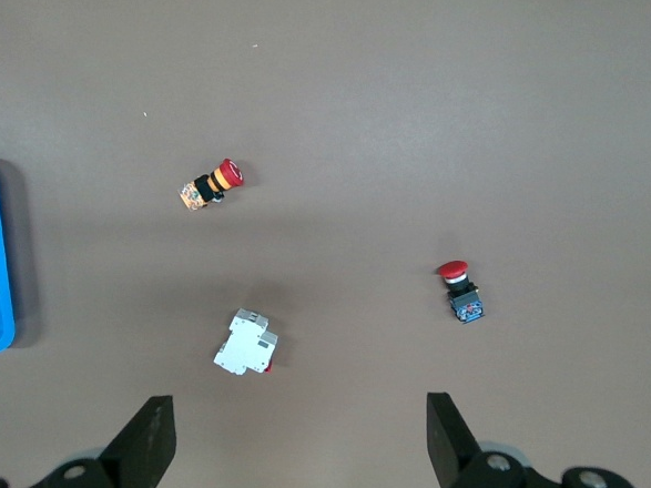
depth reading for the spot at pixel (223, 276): 59cm
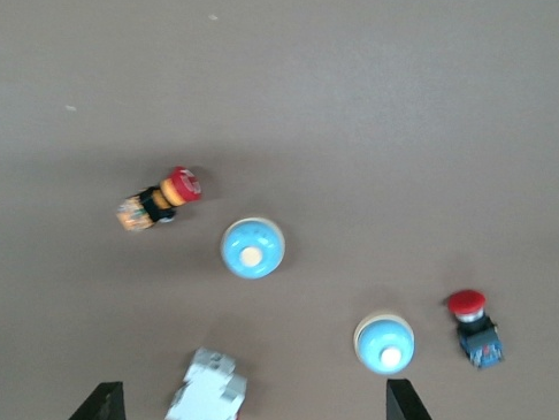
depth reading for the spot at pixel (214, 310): 48cm
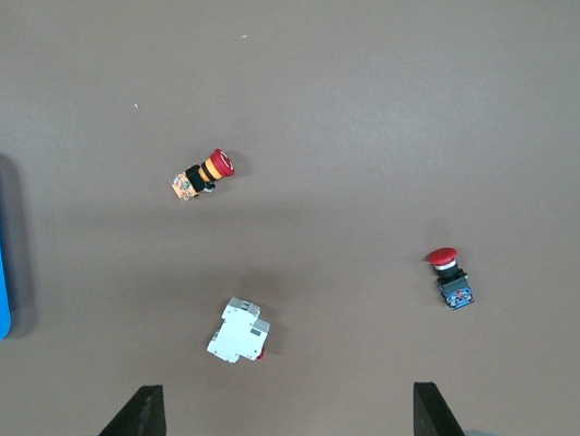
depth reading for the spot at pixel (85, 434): 64cm
